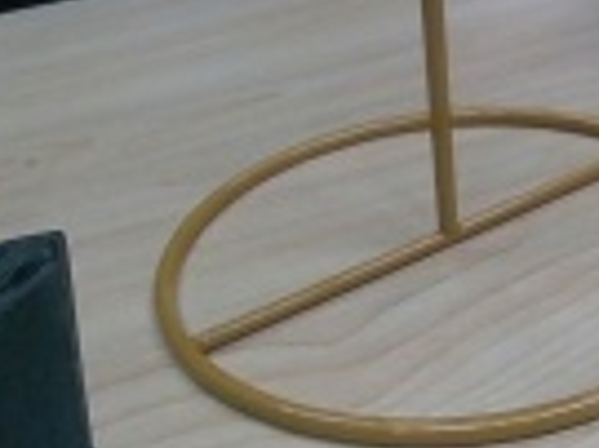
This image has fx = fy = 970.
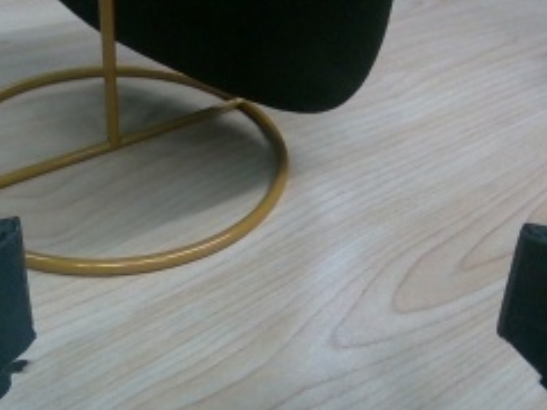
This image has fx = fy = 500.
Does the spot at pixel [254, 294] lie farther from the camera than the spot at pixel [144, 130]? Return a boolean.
false
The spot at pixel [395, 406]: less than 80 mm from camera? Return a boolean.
false
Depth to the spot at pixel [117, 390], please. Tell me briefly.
Close to 136 mm.
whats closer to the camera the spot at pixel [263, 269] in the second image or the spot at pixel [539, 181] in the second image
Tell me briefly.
The spot at pixel [263, 269] in the second image is closer to the camera.
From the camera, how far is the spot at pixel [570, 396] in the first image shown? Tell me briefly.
I'd estimate 201 mm.
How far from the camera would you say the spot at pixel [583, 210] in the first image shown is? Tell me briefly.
267 mm or so.
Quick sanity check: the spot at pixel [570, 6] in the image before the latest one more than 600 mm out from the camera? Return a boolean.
false
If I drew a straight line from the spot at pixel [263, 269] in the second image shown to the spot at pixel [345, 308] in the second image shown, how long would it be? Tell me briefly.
Close to 32 mm.
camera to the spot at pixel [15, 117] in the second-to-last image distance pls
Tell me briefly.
Around 401 mm.
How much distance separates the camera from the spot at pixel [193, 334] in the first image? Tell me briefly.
That's 247 mm.
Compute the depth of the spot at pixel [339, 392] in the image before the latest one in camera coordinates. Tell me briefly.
Its depth is about 217 mm.
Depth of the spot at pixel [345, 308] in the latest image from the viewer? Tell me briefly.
It's roughly 174 mm from the lens.
